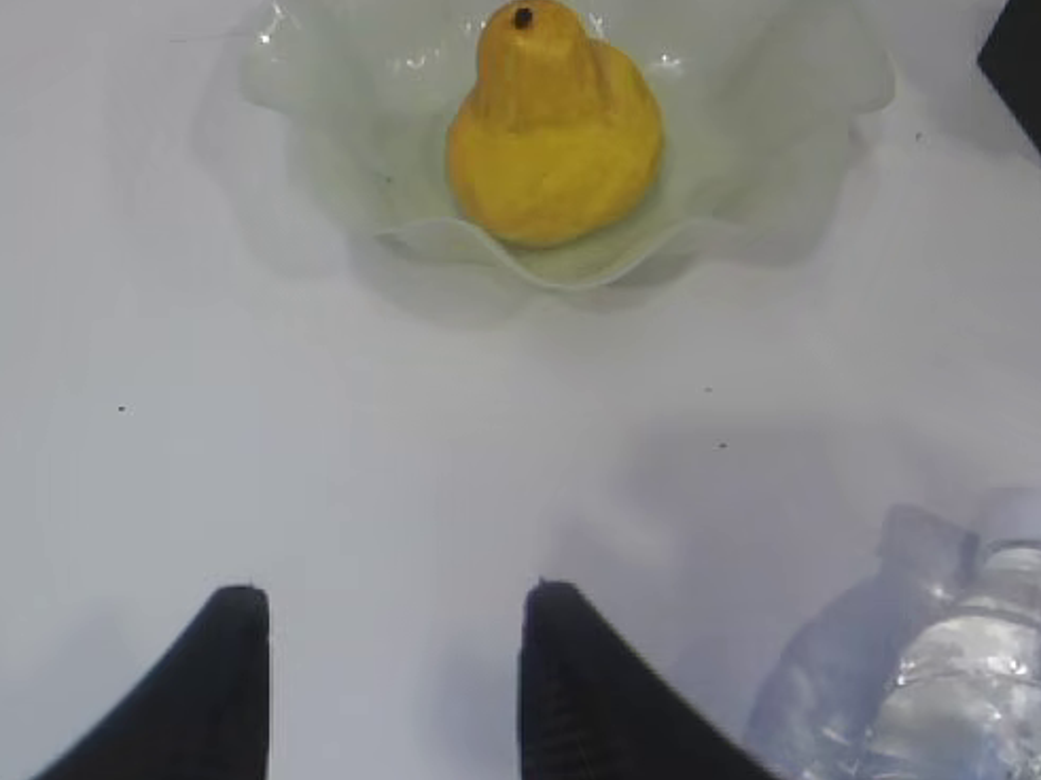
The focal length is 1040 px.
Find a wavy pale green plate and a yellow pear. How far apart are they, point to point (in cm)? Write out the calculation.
Wavy pale green plate: pixel (333, 20), depth ≈ 40.5 cm
Yellow pear: pixel (554, 126), depth ≈ 33.5 cm
Gap in the image plane ≈ 9.4 cm
Depth gap = 40.5 − 33.5 = 7.0 cm
Distance = √(gap in the image plane² + depth gap²) = √(9.4² + 7.0²) = 11.7 cm
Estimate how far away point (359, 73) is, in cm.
41.4
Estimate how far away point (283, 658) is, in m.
0.301
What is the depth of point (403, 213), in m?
0.394
